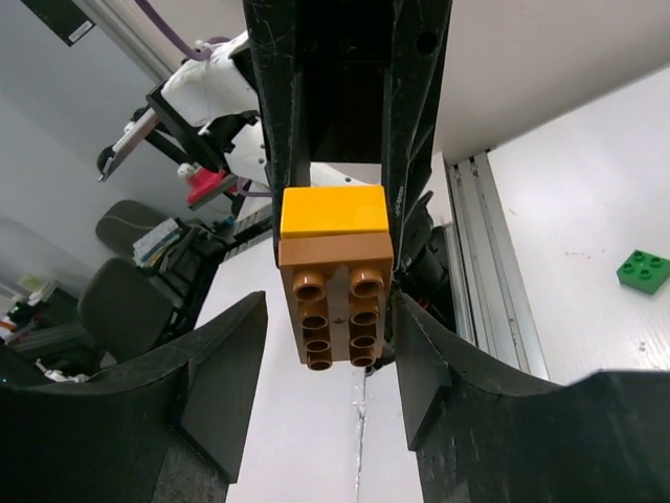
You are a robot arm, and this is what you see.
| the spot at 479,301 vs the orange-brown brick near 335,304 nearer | The orange-brown brick near 335,304. |
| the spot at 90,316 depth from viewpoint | 166.6 centimetres. |
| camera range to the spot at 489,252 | 54.1 centimetres. |
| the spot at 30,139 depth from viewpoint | 226.7 centimetres. |
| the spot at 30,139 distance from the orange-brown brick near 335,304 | 283.3 centimetres. |
